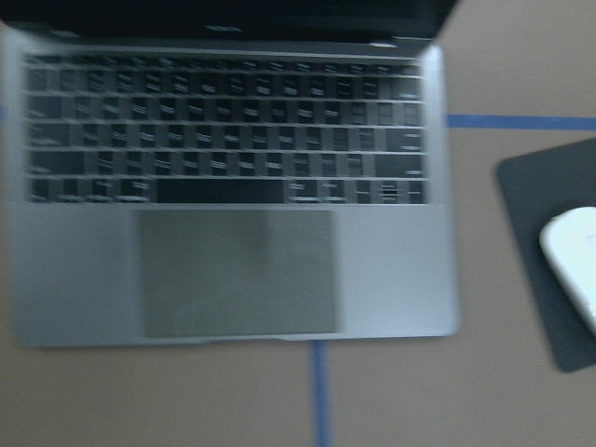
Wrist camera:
estimated depth of the point at (38, 383): 29.4cm
the point at (198, 289) camera range: 30.0cm
viewer distance to the point at (594, 169): 32.6cm
measured depth of the point at (390, 36): 31.5cm
Euclidean the point at (407, 424)–the point at (198, 289): 17.7cm
depth at the point at (407, 424): 31.0cm
